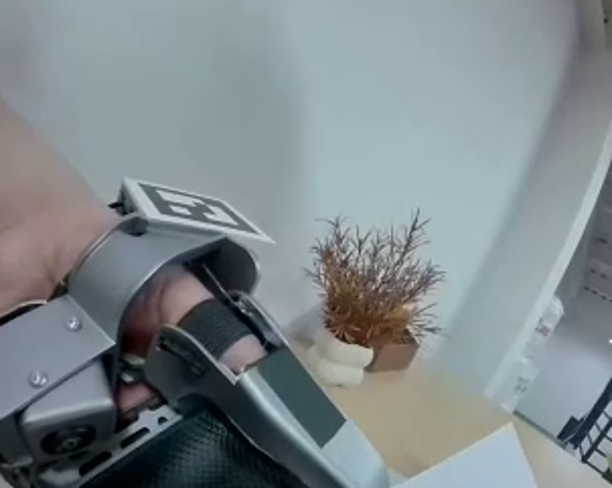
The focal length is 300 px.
is the camera less than 20 centimetres away from the spot at pixel 191,314
Reply YES or NO.
YES
is the camera less than 8 centimetres away from the spot at pixel 96,264
Reply YES or NO.
NO
is the camera less than 200 centimetres away from the spot at pixel 550,217
Reply YES or NO.
YES
